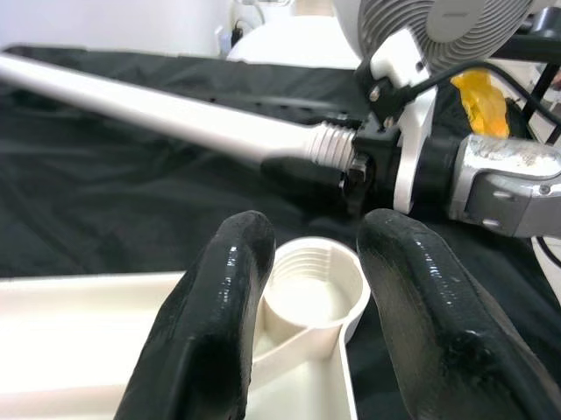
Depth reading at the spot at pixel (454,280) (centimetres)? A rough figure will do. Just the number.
6
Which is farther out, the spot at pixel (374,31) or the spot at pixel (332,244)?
spot at pixel (374,31)
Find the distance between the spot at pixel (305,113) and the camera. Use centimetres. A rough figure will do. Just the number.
42
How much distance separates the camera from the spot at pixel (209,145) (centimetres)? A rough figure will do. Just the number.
32
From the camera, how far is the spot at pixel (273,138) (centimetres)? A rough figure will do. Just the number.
29
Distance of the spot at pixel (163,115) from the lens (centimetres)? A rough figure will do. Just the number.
33
